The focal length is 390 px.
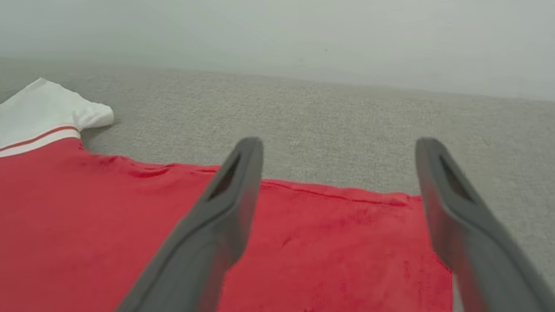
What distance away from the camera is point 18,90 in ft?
1.467

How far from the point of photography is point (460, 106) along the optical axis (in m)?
0.360

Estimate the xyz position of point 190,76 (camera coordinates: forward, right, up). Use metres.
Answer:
(0.453, -0.099, 0.092)

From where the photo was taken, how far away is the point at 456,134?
0.320 m

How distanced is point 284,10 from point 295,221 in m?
0.378

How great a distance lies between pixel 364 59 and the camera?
1.799ft

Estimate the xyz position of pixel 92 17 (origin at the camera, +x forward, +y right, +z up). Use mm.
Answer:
(647, -296, 225)

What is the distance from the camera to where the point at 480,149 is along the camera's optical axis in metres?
0.299

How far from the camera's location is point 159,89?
423mm

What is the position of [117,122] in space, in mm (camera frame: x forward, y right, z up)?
(371, -144, 32)

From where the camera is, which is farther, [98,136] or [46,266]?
[98,136]

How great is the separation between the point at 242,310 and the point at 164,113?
8.62 inches

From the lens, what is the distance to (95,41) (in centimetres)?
67.6

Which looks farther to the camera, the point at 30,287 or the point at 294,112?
the point at 294,112

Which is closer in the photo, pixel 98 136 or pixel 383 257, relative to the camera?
pixel 383 257

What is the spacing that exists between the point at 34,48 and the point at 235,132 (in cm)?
57.4

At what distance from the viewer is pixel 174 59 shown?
2.129 ft

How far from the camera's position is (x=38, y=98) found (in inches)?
15.70

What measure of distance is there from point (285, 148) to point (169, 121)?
115 millimetres

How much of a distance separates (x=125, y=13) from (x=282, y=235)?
1.716ft

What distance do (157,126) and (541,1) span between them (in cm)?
47.0

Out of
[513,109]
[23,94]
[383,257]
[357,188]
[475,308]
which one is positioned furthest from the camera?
[23,94]

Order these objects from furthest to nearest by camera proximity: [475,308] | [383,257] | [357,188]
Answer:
[357,188] > [383,257] > [475,308]
